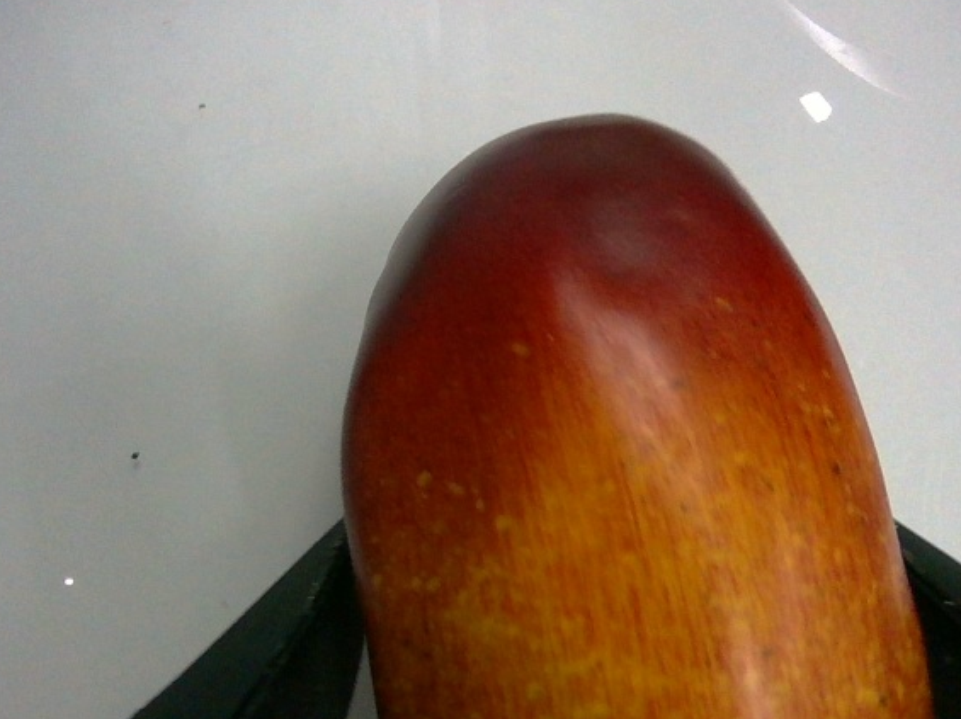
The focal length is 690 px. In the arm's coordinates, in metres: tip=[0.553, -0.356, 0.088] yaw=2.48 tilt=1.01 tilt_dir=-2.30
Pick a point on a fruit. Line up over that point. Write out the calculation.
Fruit: pixel (628, 459)
Spot straight below the gripper: (602, 527)
Offset right in the image ≈ -0.004 m
Offset up in the image ≈ -0.004 m
Image right, in the arm's axes = (cos(yaw), sin(yaw)) = (cos(2.48), sin(2.48)) = (-0.789, 0.614)
Image up, in the arm's axes = (-sin(yaw), cos(yaw)) = (-0.614, -0.789)
Move = offset right × image right + offset up × image up = -0.004 × (-0.789, 0.614) + (-0.004) × (-0.614, -0.789) = (0.006, 0.001) m
Goal = tip + move = (0.553, -0.356) + (0.006, 0.001) = (0.559, -0.355) m
Distance to move = √(0.006² + 0.001²) = 0.006 m
Lined up to begin with (within 0.02 m)? 0.006 < 0.02, so yes
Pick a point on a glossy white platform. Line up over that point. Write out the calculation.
Glossy white platform: pixel (150, 206)
Spot straight below the gripper: (602, 527)
Offset right in the image ≈ -0.079 m
Offset up in the image ≈ 0.061 m
Image right, in the arm's axes = (cos(yaw), sin(yaw)) = (cos(2.48), sin(2.48)) = (-0.789, 0.614)
Image up, in the arm's axes = (-sin(yaw), cos(yaw)) = (-0.614, -0.789)
Move = offset right × image right + offset up × image up = -0.079 × (-0.789, 0.614) + 0.061 × (-0.614, -0.789) = (0.025, -0.097) m
Goal = tip + move = (0.553, -0.356) + (0.025, -0.097) = (0.578, -0.453) m
Distance to move = √(0.025² + (-0.097)²) = 0.100 m
Lined up to begin with (within 0.02 m)? 0.100 ≥ 0.02, so no
